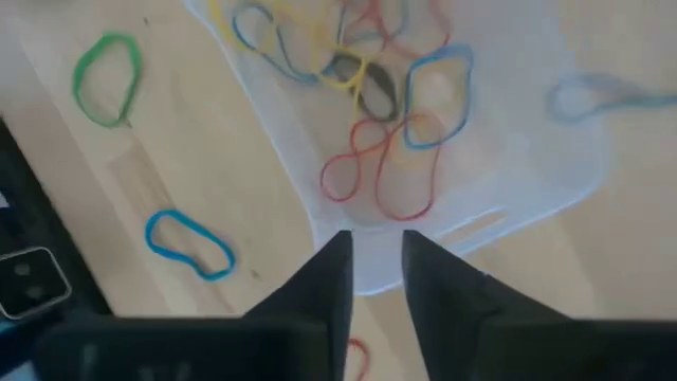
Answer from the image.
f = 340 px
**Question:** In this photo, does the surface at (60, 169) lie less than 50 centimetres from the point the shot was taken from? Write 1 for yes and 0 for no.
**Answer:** 1

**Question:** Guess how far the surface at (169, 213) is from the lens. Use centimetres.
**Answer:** It's about 25.7 centimetres away.

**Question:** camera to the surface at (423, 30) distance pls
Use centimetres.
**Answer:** It's 22.4 centimetres away.

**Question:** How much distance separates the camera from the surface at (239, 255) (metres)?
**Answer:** Around 0.256 metres.

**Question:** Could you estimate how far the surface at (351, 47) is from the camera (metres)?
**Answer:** The camera is 0.229 metres from the surface at (351, 47).

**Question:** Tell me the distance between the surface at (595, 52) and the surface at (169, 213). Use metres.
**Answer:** I get 0.310 metres.

